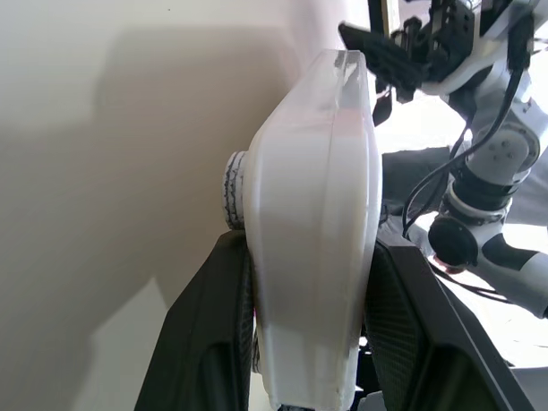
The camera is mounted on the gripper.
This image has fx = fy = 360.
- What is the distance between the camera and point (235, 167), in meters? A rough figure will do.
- Estimated at 0.09m.
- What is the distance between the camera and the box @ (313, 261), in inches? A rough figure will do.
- Looks like 3in.
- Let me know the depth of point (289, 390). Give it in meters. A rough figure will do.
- It's about 0.10m away.
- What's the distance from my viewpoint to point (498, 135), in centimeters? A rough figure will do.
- Depth: 29cm.
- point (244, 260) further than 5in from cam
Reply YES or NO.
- NO
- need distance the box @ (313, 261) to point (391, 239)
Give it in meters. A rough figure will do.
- I'd say 0.02m.
